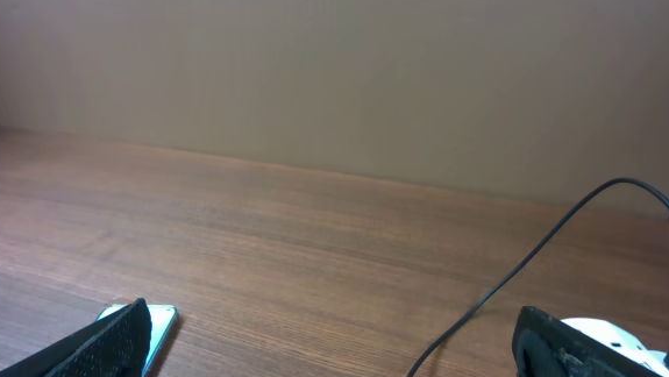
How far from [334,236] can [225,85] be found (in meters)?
0.356

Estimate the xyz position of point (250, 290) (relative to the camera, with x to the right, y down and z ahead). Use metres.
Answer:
(-0.084, 0.102, 0.378)

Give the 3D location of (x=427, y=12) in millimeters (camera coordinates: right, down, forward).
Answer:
(129, -244, 517)

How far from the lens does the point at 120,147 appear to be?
0.732 metres

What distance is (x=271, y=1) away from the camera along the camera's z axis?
570mm

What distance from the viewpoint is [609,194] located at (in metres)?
0.552

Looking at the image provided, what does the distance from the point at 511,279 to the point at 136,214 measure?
1.543 ft

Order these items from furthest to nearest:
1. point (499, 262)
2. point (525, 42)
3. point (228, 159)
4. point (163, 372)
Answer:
point (228, 159)
point (525, 42)
point (499, 262)
point (163, 372)

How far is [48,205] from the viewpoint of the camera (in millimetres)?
517

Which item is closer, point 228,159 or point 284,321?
point 284,321

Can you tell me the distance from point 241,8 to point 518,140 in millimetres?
469

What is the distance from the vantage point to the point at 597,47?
481 millimetres

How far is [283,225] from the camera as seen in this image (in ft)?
1.611

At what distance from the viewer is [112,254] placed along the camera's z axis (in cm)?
42.3

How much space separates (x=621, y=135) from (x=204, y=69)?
2.131 ft

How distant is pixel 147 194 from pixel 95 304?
0.230 m

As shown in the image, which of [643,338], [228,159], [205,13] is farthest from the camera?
[228,159]

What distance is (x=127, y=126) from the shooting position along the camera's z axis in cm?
75.1

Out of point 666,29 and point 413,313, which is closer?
point 413,313

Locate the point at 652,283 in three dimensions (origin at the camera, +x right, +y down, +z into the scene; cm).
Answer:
(34.1, 10.2, 40.4)

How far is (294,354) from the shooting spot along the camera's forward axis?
0.310 meters

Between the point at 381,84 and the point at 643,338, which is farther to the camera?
the point at 381,84

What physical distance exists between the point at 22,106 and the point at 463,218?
930 mm
